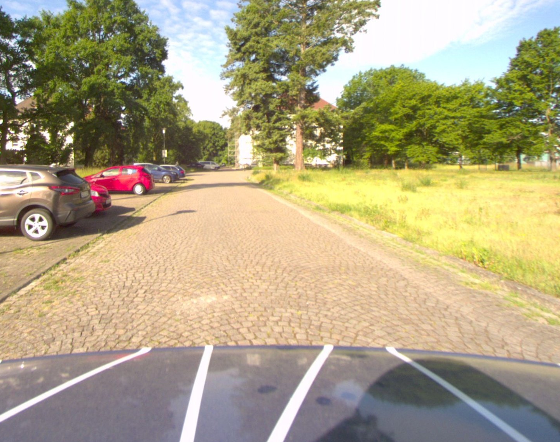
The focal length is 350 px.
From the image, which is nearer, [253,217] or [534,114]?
[253,217]

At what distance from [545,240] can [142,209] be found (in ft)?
35.8

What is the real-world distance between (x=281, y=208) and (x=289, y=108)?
32809 millimetres

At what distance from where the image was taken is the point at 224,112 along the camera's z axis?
42.8 m

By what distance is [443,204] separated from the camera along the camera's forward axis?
13014 millimetres

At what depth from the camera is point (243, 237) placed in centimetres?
777

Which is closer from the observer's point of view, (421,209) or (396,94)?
(421,209)

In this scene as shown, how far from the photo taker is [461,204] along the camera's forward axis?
13557 mm

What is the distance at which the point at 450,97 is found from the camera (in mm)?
41489

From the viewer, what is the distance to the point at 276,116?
127 feet

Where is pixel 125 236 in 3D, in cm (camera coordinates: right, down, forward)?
(-374, 41, 811)

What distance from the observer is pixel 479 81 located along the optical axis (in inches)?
1609

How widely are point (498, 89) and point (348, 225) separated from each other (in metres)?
32.8

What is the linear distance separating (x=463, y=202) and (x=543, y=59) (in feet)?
73.9

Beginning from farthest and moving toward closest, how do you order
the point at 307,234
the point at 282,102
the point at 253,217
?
the point at 282,102, the point at 253,217, the point at 307,234

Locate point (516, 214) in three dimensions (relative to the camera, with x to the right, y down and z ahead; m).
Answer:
(6.36, -0.29, 11.43)

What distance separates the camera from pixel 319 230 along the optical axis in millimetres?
9014

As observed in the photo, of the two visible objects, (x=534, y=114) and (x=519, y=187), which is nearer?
(x=519, y=187)

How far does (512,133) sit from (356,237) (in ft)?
94.6

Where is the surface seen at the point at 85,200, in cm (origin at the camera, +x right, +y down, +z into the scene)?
(-453, -42, 755)

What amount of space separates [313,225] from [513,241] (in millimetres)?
3939

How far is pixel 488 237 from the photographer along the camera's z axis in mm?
7798

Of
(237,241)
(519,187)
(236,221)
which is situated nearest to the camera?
(237,241)
